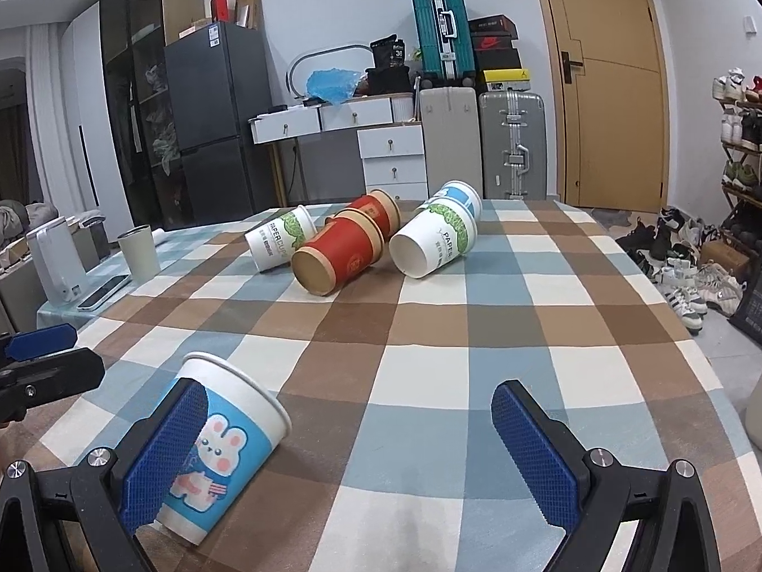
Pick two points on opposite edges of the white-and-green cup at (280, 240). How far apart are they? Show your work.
Physical span ≈ 8.7 cm
Edges: (252, 255), (314, 223)
Span in pixels = √((314 - 252)² + (255 - 223)²) = 70 px
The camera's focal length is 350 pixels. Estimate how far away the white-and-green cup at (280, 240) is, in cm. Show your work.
Depth = focal length × physical span / span in pixels = 350 × 8.7 / 70 = 43.5 cm
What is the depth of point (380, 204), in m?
0.447
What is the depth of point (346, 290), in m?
0.364
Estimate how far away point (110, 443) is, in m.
0.194
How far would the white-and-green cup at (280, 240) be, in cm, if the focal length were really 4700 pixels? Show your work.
Depth = focal length × physical span / span in pixels = 4700 × 8.7 / 70 = 584.1 cm
